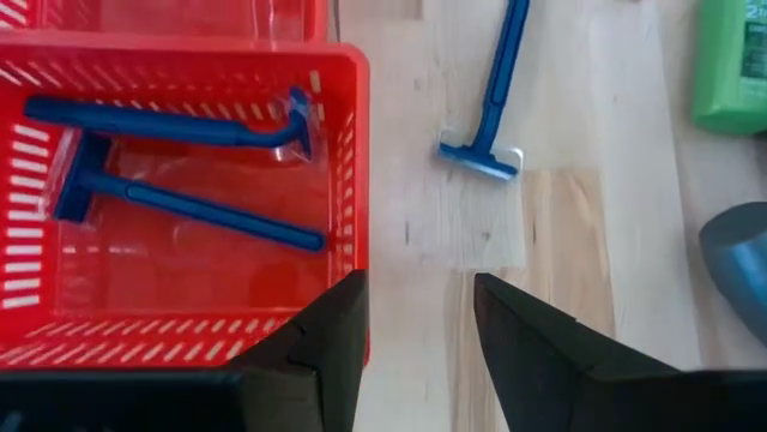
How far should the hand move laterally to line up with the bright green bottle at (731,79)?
Just about 15.4 centimetres to the right.
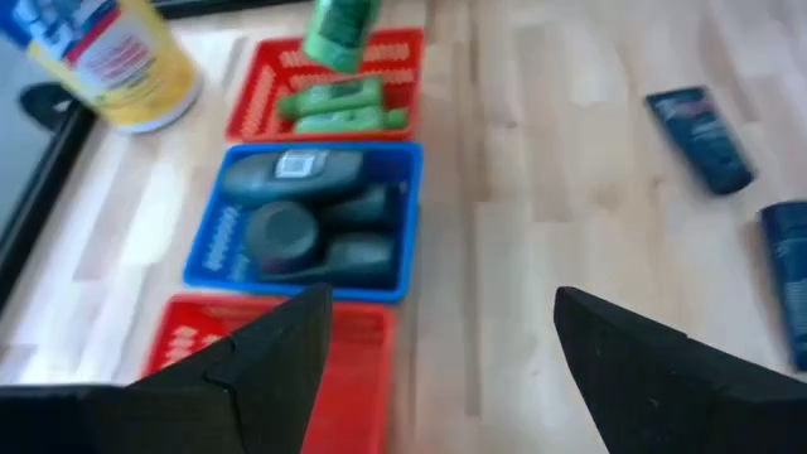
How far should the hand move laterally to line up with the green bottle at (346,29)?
Just about 5.0 centimetres to the left.
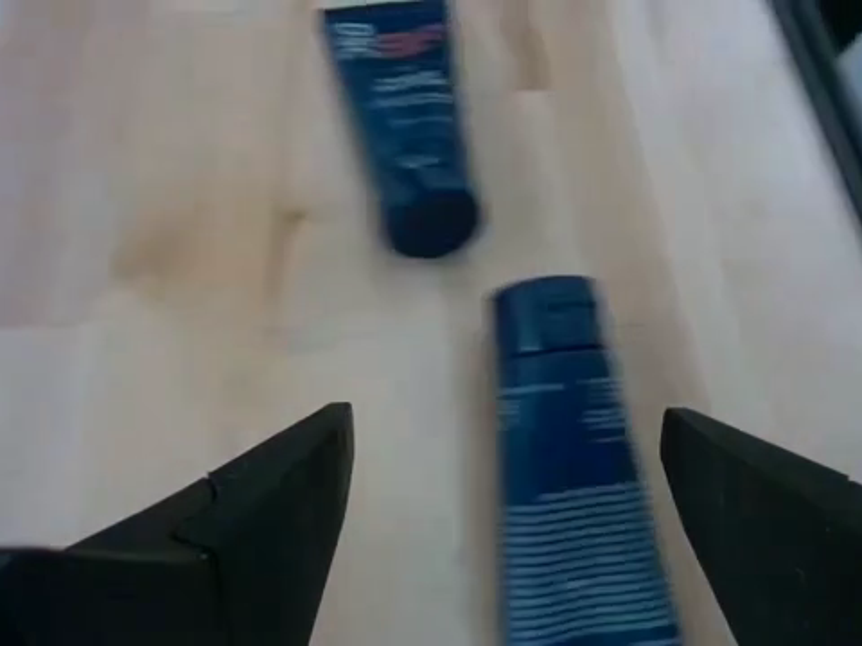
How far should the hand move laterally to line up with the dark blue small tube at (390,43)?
Just about 3.2 centimetres to the left.
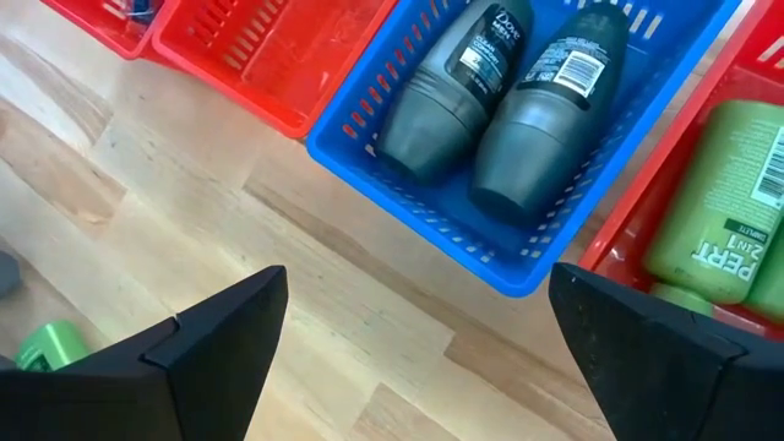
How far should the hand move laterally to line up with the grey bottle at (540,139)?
Just about 5.1 centimetres to the right.
